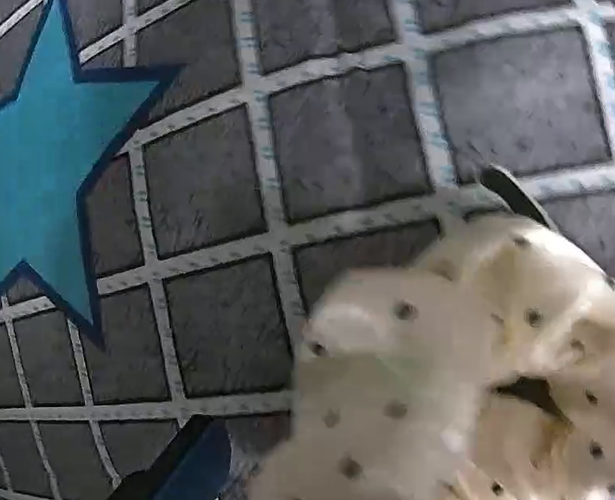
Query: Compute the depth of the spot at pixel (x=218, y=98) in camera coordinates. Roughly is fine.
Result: 13 cm
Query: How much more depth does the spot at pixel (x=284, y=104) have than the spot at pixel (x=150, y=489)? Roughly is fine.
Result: 4 cm
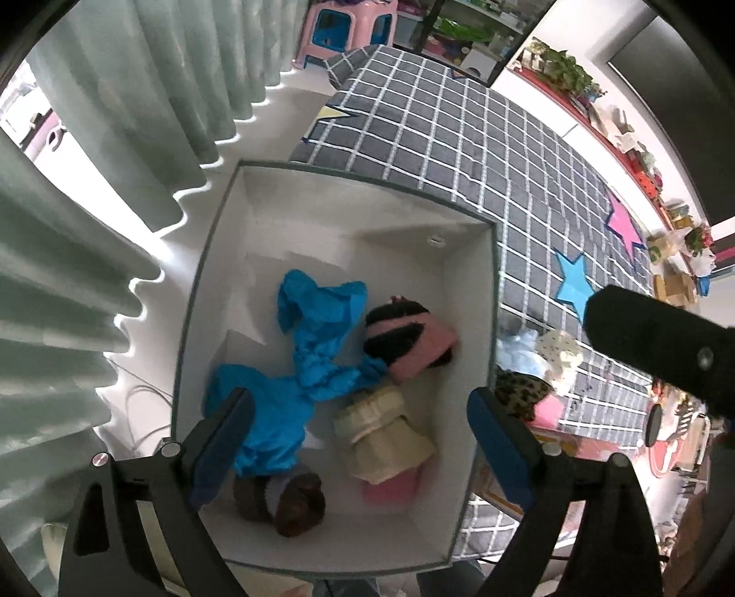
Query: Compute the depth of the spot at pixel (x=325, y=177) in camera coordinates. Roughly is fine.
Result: 18 cm
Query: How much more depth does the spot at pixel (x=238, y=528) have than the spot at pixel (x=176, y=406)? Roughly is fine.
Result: 3 cm
